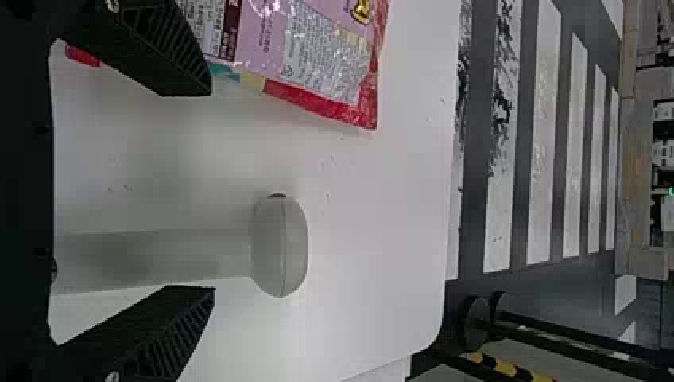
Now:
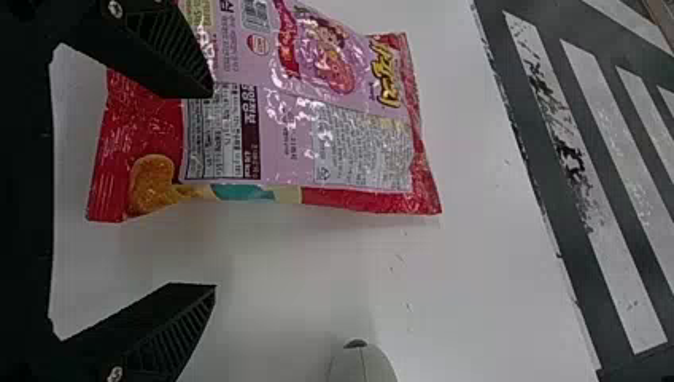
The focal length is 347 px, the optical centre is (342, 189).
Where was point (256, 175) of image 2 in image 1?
[230, 58]
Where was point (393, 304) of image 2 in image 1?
[317, 192]
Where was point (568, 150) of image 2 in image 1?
[502, 100]
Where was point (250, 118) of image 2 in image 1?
[234, 1]
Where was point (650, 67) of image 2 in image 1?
[598, 44]
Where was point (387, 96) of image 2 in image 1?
[359, 11]
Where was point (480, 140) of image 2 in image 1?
[427, 74]
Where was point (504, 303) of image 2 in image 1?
[400, 211]
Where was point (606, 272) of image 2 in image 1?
[489, 211]
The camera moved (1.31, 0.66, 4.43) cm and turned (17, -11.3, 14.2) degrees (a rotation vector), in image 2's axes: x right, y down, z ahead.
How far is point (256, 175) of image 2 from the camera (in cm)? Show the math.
In image 1: (230, 58)
Lens distortion: small
With the camera's turn undone = (230, 58) rotated by (-17, 11.3, -14.2) degrees = (292, 189)
Disparity in x = 292 - 256 = 36 px
Pixels from centre = 292 - 342 = -50 px
Depth = (focal length * move right - pixels from centre * move ahead) / disparity = (347 * 1.31 - (-50) * 4.43) / 36 = (454.57 - (-221.5)) / 36 = 676.07 / 36 = 18.8 cm
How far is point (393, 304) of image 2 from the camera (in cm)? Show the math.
In image 1: (317, 192)
Lens distortion: small
With the camera's turn undone = (317, 192) rotated by (-17, 11.3, -14.2) degrees = (401, 296)
Disparity in x = 401 - 393 = 8 px, too small to triangulate
Depth: about 25.5 cm
